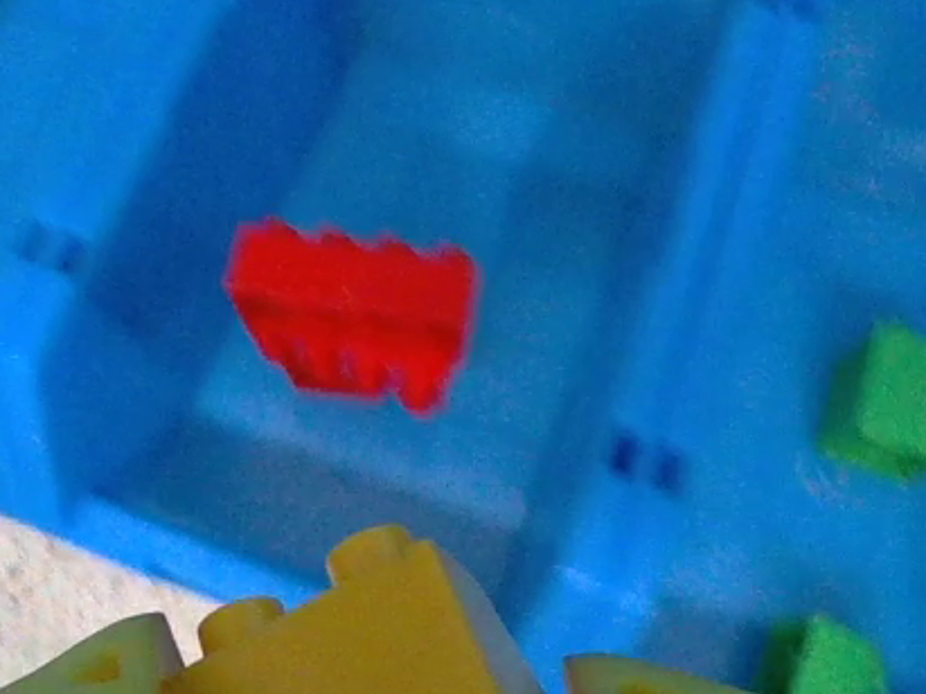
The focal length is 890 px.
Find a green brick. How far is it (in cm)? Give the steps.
Pixel: (902, 397)
Opposite edges: (883, 471), (921, 334)
Span in pixels = sqrt((921 - 883)^2 + (471 - 334)^2) = 142 px
True span ≈ 4.6 cm
Depth = focal length * true span / span in pixels = 890 * 4.6 / 142 = 28.8 cm
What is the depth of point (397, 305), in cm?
22.5
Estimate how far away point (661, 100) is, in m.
0.310
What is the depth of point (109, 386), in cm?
25.0
